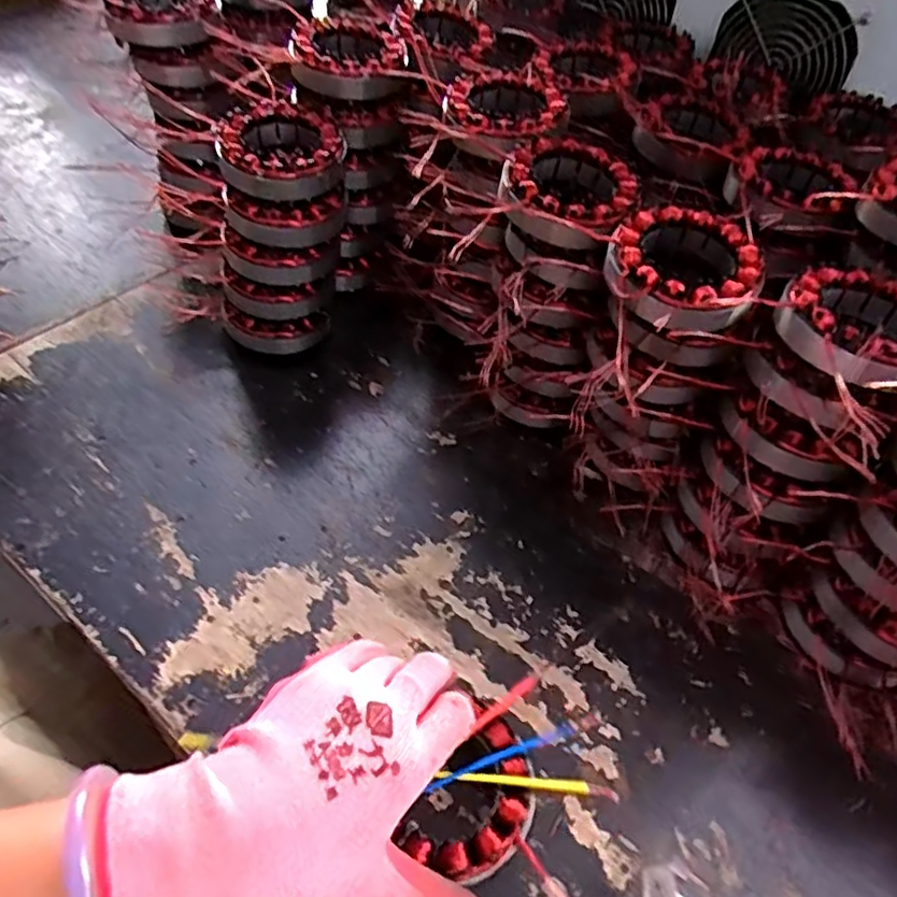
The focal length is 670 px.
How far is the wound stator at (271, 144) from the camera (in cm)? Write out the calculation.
Endpoints: (214, 149), (345, 149)
Physical size: about 9.3 cm
Size in pixels = 345 - 214 = 131 px
Depth = focal length * physical size / size in pixels = 670 * 9.3 / 131 = 47.6 cm
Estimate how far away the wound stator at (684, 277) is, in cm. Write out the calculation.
Endpoints: (603, 271), (764, 271)
Physical size: about 9.5 cm
Size in pixels = 764 - 603 = 161 px
Depth = focal length * physical size / size in pixels = 670 * 9.5 / 161 = 39.5 cm
